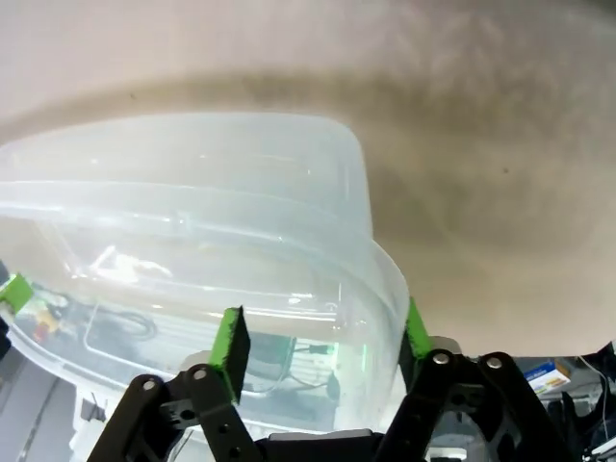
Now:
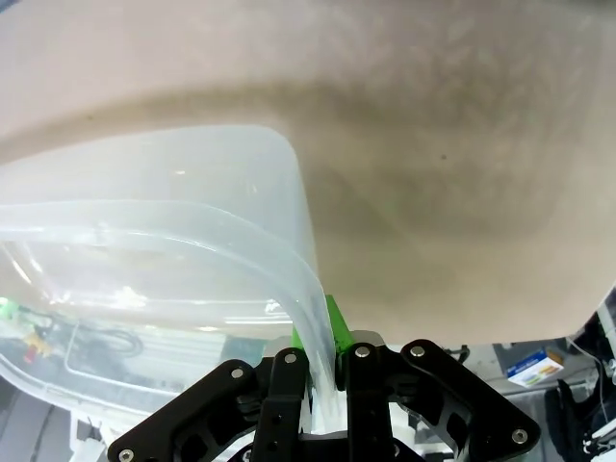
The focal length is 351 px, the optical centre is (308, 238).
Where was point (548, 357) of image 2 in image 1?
[556, 369]
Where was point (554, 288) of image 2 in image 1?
[582, 307]
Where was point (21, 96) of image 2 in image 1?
[55, 67]
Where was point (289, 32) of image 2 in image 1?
[354, 24]
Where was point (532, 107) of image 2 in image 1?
[588, 128]
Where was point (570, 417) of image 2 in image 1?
[571, 430]
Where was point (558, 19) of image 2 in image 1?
out of view
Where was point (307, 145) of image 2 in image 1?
[360, 143]
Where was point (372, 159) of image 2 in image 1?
[425, 163]
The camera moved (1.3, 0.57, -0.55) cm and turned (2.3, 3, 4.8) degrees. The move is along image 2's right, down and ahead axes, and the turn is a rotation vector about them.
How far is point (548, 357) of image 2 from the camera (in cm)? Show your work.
In image 1: (556, 369)
Lens distortion: too large to triangulate
Depth by eye ≈ 105.7 cm
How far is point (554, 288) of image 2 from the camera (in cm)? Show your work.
In image 1: (582, 307)
Lens distortion: too large to triangulate
Depth by eye ≈ 21.6 cm
